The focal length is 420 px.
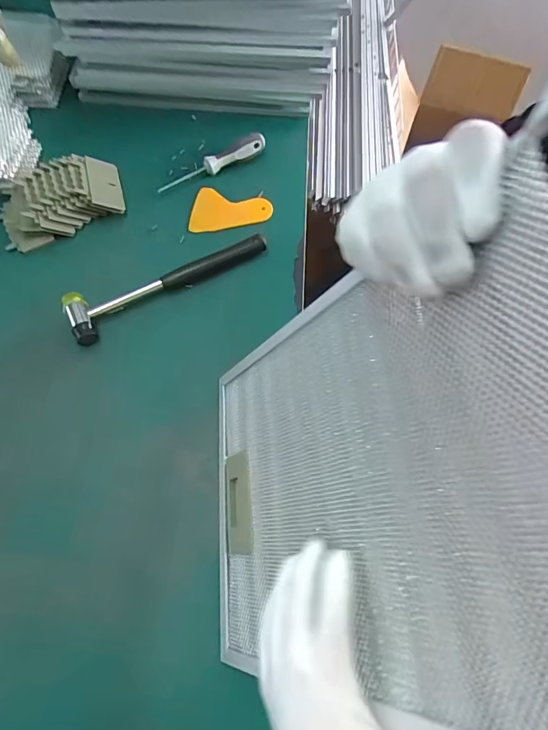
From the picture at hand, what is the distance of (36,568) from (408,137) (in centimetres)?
130.1

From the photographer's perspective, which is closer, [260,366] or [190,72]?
[260,366]

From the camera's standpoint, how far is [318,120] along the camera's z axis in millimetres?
610

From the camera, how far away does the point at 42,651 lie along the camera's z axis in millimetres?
365

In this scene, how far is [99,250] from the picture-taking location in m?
0.519

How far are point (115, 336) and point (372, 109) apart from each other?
857 mm

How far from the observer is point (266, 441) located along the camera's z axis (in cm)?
35.7

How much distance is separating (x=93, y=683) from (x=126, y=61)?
26.76 inches

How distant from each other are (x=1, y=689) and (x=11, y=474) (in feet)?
0.586

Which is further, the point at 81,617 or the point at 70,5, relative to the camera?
the point at 70,5

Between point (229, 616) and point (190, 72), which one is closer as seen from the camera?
point (229, 616)

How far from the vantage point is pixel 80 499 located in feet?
1.408

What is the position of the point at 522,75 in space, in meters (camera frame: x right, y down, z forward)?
(0.644, -0.751, 1.077)

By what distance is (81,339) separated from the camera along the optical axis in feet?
1.495

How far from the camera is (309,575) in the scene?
25.7cm

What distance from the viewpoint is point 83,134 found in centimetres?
58.1

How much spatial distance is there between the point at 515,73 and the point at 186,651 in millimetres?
1413

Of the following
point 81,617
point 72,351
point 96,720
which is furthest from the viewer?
point 72,351

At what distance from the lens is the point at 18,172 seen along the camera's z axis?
52.2cm

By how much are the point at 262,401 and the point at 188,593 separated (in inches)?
8.39

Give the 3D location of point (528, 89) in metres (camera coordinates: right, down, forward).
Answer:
(0.687, -0.743, 1.121)

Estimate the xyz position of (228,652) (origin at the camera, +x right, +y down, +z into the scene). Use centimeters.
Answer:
(-3.8, 24.1, 34.7)

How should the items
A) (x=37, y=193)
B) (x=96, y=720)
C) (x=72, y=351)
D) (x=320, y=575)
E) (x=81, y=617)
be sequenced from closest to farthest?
(x=320, y=575) → (x=96, y=720) → (x=81, y=617) → (x=72, y=351) → (x=37, y=193)
